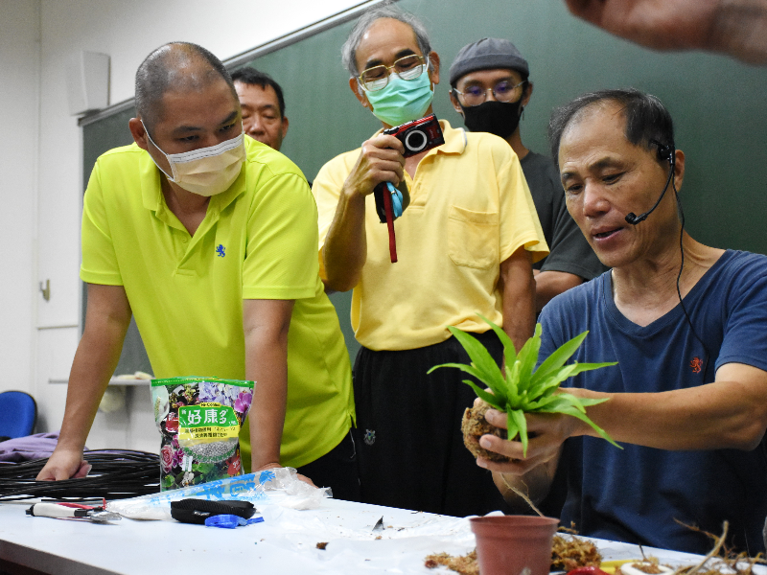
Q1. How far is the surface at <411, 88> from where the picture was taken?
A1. Somewhere near 259.8 cm.

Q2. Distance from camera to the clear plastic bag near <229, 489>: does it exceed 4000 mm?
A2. nope

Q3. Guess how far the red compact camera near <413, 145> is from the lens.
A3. It's 242.4 cm away.

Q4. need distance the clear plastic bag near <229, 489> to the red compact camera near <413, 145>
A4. Looks like 89.6 cm.

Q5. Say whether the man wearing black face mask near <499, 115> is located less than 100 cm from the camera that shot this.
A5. nope

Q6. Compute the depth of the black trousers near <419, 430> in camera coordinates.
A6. Close to 249.4 cm.

